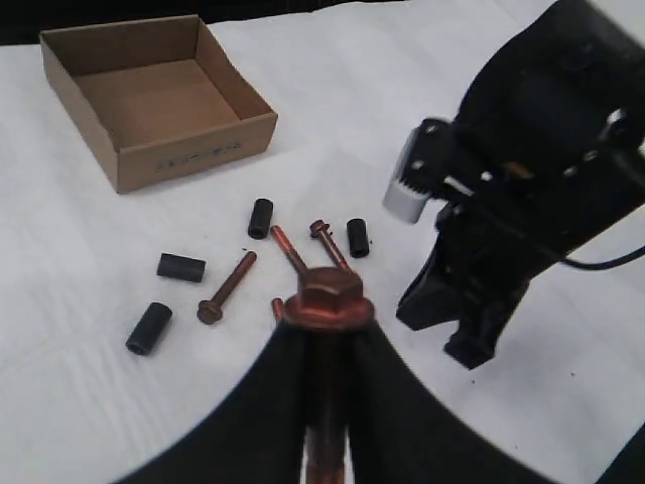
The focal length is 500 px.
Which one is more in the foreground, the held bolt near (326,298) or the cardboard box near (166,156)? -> The held bolt
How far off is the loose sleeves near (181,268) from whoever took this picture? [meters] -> 0.374 m
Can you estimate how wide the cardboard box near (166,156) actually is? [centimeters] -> 15.3 cm
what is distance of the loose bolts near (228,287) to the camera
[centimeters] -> 38.3 cm
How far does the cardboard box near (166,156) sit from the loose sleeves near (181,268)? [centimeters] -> 9.4 cm
